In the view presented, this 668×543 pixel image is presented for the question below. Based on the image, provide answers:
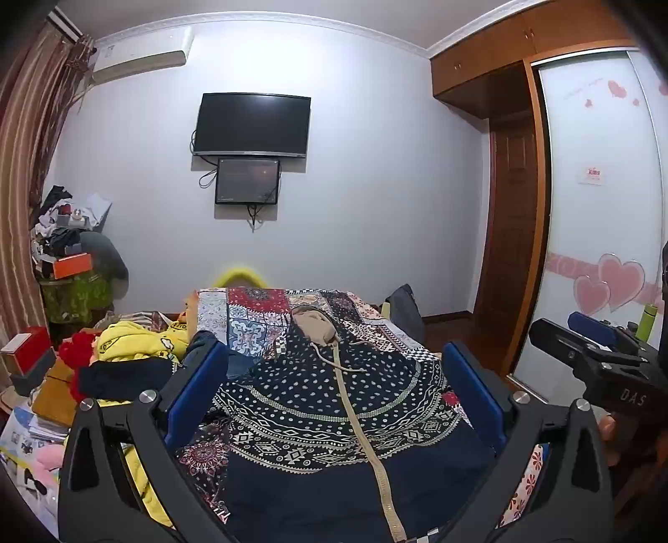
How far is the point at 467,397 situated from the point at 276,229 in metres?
1.607

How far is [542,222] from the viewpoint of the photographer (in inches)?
38.23

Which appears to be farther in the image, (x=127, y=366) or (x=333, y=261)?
(x=333, y=261)

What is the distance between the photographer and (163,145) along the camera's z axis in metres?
1.238

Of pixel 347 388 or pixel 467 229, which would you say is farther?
pixel 467 229

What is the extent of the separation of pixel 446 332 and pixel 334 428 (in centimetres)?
191.1

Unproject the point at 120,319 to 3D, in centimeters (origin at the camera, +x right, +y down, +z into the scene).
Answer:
(-98.3, 23.0, 85.8)

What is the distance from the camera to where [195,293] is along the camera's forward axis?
0.829m

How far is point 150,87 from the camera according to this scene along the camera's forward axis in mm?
1069

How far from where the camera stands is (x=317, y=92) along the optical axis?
4.768ft

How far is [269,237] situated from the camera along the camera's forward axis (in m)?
1.604

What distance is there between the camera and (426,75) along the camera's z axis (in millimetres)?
1641

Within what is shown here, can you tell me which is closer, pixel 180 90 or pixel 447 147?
pixel 180 90

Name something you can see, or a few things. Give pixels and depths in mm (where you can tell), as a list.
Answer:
- patchwork bedspread [259,317]: 839 mm
- hoodie [334,401]: 482 mm
- wardrobe door [601,200]

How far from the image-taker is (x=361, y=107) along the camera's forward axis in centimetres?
156.8

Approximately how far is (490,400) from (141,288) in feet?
6.251

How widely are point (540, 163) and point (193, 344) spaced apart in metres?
1.674

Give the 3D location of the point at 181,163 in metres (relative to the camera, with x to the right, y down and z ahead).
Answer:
(-0.967, -0.671, 1.310)
